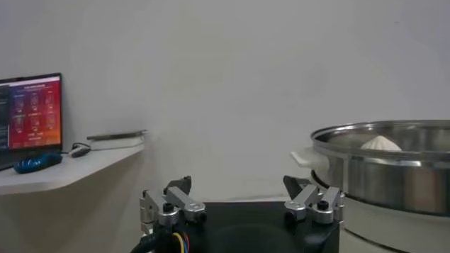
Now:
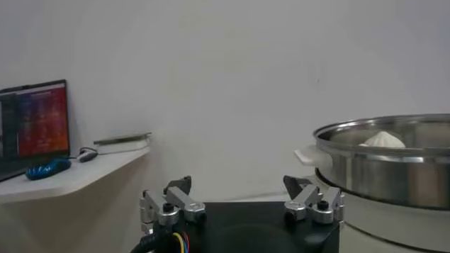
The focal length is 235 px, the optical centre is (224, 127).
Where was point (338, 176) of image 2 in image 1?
[334, 178]
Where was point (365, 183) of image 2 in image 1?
[361, 186]
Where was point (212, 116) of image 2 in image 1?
[208, 115]
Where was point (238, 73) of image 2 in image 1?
[236, 73]
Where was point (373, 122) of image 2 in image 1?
[370, 126]
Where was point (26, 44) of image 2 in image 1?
[22, 35]
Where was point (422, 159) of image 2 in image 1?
[419, 163]
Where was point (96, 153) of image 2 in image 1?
[89, 149]
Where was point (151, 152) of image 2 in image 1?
[146, 150]
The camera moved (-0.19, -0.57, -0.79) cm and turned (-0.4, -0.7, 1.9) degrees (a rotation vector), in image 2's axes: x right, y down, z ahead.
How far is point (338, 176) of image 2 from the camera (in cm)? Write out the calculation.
Match in image 1: (334, 178)
Lens distortion: small
With the camera's turn undone = (334, 178) rotated by (0.4, 0.7, -1.9) degrees = (339, 173)
Disparity in y = 173 - 176 = -3 px, too small to triangulate
Depth ≈ 34.4 cm
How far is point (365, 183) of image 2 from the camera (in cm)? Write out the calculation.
Match in image 1: (361, 186)
Lens distortion: small
With the camera's turn undone = (361, 186) rotated by (0.4, 0.7, -1.9) degrees = (367, 180)
Disparity in y = 180 - 183 = -3 px, too small to triangulate
Depth ≈ 30.9 cm
